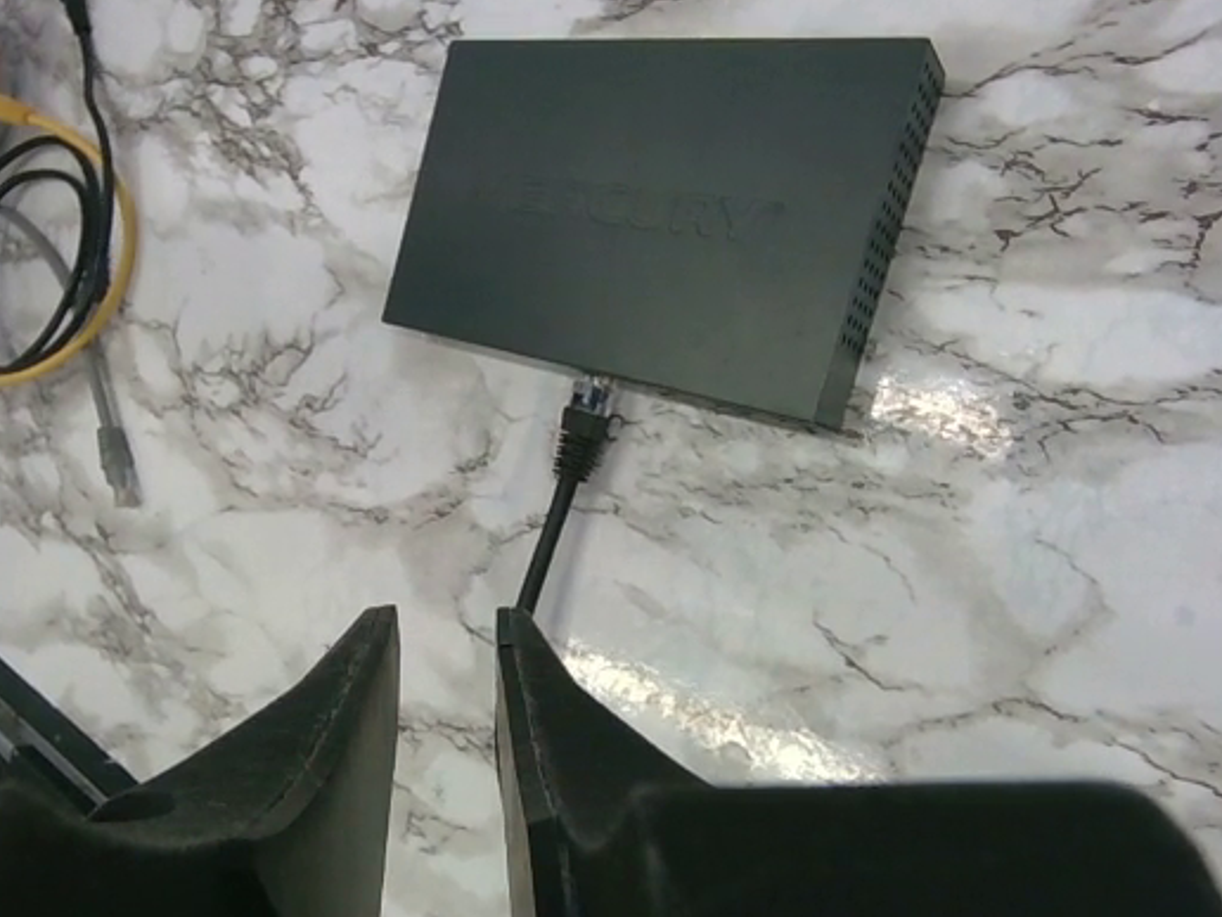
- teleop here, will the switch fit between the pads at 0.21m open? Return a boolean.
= true
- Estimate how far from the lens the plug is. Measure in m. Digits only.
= 0.291
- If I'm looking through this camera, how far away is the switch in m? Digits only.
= 0.267
